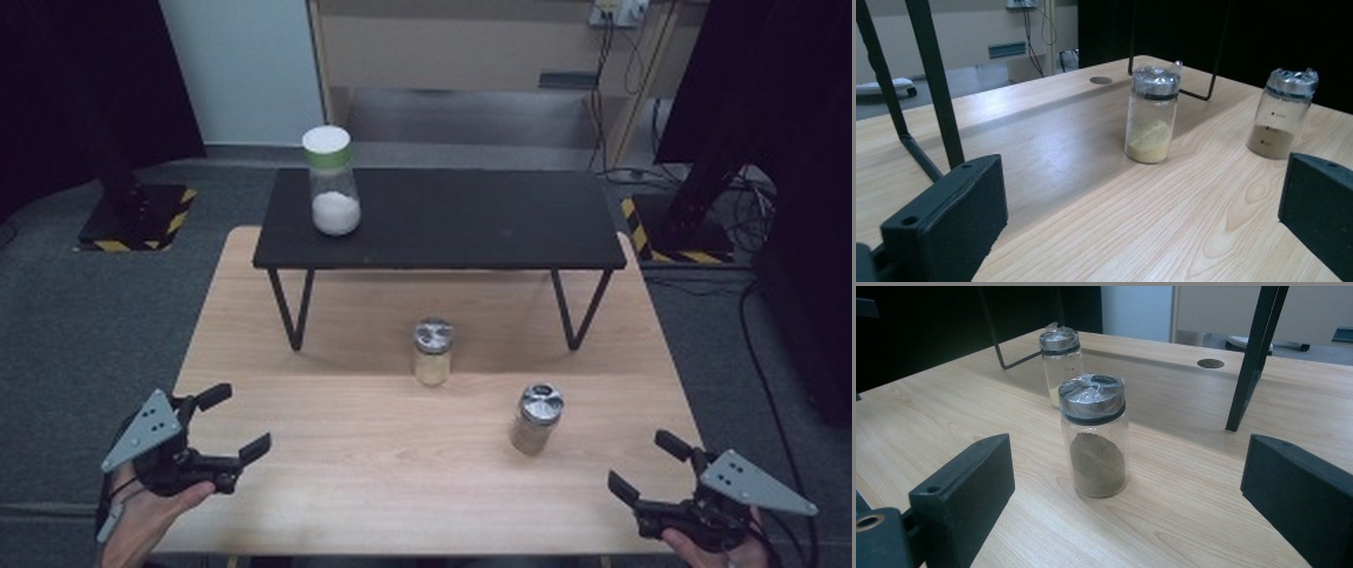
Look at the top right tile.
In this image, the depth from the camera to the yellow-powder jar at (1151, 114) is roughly 38.4 centimeters.
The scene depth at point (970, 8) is 150.4 centimeters.
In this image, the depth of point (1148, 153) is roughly 41.1 centimeters.
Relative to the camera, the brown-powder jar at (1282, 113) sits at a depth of 42.0 centimeters.
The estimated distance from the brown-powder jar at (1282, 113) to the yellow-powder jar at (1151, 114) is 19.6 centimeters.
